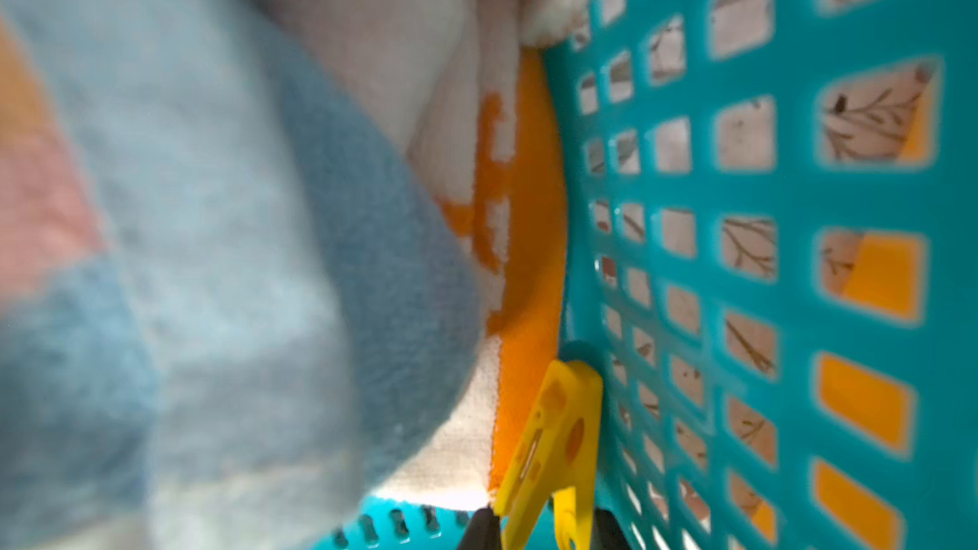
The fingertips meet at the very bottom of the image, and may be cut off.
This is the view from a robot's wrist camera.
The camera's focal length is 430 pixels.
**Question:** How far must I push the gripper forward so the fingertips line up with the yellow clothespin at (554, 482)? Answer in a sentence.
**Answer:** The remaining forward travel before the fingers are even with the yellow clothespin at (554, 482) is 1.3 centimeters.

